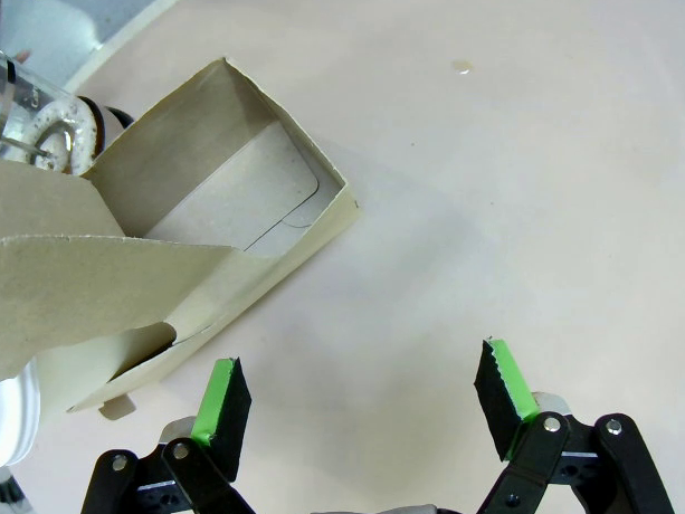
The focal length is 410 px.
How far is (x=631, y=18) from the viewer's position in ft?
0.736

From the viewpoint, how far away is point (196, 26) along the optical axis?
272mm

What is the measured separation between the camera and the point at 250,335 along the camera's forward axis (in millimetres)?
250

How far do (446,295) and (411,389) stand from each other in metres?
0.060

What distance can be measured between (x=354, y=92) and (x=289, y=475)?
256 mm

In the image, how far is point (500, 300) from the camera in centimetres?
23.0

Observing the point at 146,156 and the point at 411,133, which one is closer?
the point at 146,156

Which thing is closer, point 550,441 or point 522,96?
point 550,441

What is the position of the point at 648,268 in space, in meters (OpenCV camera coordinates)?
(0.204, 0.007, 0.216)

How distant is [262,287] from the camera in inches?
8.70

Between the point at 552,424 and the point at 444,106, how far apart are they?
21.0cm

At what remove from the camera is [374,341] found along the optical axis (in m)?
0.239

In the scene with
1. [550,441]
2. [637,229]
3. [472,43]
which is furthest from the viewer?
[472,43]

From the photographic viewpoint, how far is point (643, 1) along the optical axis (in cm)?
22.3

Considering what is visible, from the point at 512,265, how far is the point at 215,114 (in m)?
0.192

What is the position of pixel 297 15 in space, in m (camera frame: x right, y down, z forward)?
(-0.032, -0.178, 0.261)

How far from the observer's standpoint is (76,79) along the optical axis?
1.417m
